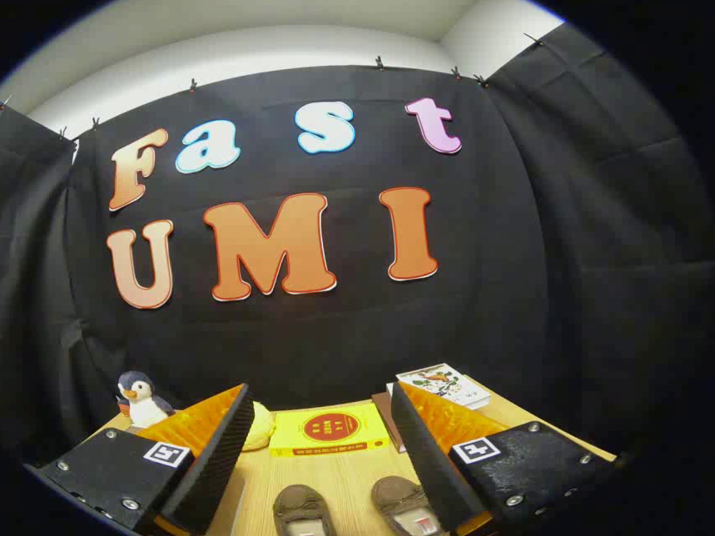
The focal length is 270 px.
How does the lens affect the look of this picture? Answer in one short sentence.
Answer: The wide-angle lens bends straight lines and leaves the corners dark.
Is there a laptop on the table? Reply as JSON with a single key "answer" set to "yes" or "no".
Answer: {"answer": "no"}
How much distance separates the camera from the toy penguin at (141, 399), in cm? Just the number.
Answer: 42.7
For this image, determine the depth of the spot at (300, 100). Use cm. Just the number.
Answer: 77.2
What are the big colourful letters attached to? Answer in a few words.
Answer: the black curtain
